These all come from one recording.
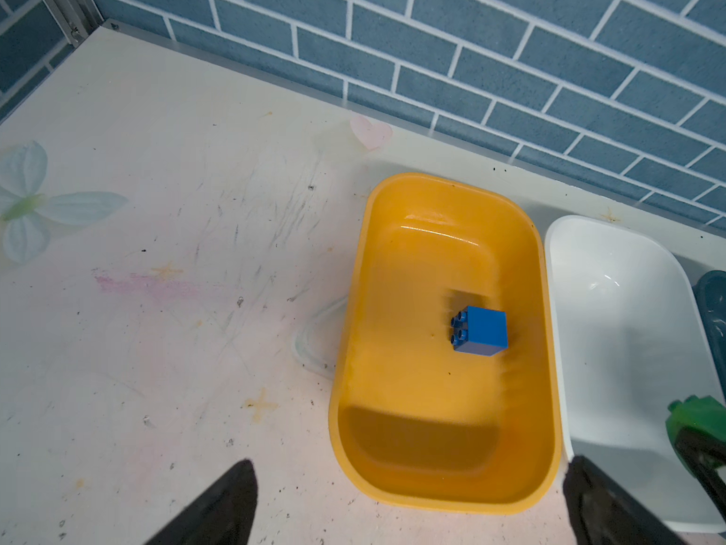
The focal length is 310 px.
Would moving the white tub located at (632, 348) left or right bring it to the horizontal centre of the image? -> Left
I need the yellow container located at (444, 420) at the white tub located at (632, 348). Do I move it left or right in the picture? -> Right
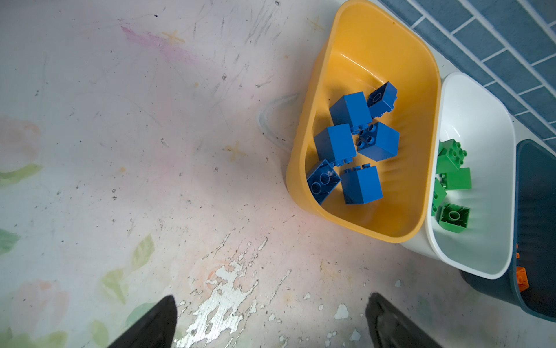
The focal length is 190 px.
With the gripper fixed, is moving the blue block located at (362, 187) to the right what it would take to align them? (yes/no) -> No
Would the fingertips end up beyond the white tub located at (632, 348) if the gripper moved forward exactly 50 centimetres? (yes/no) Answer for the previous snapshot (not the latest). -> Yes
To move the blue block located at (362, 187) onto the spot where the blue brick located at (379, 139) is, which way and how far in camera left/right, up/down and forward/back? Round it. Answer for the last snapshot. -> Right: 3 centimetres, up: 6 centimetres, forward: 2 centimetres
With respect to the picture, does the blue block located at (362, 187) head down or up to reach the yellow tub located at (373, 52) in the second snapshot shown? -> Up
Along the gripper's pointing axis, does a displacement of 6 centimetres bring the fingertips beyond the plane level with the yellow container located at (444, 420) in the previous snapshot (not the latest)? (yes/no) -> No
